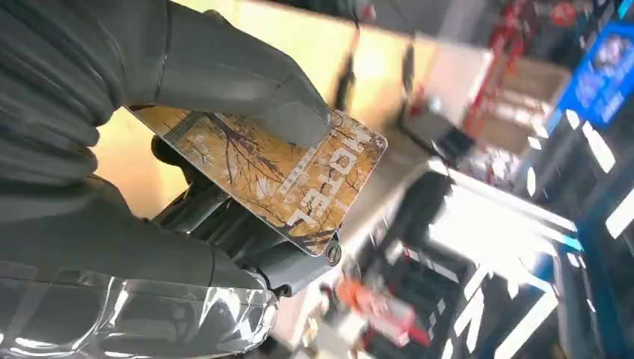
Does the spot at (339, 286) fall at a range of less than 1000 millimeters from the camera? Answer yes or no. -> yes
